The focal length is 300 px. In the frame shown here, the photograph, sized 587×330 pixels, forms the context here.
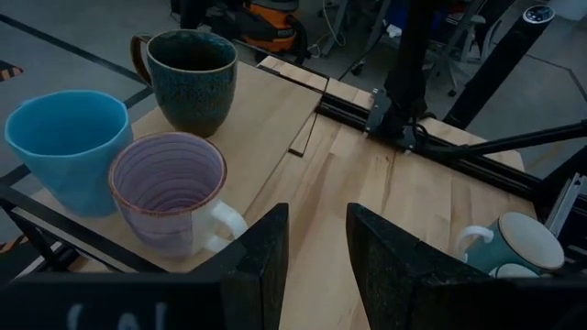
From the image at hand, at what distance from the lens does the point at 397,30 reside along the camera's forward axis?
240.8 cm

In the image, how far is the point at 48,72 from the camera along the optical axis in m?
1.878

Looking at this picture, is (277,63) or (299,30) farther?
(299,30)

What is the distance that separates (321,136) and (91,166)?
0.506m

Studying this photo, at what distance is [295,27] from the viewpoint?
2.488m

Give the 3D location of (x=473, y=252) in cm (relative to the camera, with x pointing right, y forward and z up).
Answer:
(29.6, 48.9, -14.1)

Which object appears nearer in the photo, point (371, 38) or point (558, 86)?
point (371, 38)

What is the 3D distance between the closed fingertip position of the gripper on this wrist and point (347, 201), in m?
0.470

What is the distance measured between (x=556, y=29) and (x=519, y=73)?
2759mm

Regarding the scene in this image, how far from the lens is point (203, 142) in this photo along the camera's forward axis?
0.836ft

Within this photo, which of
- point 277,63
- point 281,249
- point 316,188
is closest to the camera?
point 281,249

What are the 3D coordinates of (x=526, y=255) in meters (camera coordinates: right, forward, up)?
(0.325, 0.413, -0.123)

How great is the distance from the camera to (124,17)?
2.544 metres

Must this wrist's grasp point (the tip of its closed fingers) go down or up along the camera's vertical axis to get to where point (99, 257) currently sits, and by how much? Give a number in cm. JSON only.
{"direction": "down", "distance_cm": 6.0}

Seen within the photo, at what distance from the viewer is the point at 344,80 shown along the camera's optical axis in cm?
260.6

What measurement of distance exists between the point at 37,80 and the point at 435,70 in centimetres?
306.5

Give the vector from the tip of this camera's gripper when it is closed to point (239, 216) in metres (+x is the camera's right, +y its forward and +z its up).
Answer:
(-0.054, 0.124, -0.020)

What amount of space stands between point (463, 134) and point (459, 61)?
2.472 metres

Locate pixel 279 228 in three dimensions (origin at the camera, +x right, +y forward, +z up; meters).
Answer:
(-0.004, 0.083, -0.017)

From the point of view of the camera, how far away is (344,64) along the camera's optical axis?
9.168 feet

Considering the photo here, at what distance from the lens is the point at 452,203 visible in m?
0.625

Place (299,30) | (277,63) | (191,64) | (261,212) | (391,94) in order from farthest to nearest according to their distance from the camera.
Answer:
(299,30) > (277,63) > (391,94) > (261,212) > (191,64)

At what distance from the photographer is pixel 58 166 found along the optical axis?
227 mm

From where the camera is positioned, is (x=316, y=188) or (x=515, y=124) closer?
(x=316, y=188)

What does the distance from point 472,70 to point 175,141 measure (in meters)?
3.253

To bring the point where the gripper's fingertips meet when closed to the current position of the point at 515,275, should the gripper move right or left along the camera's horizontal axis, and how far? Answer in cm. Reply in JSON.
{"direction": "right", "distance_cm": 29.0}

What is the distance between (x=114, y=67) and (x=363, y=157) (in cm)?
208.9
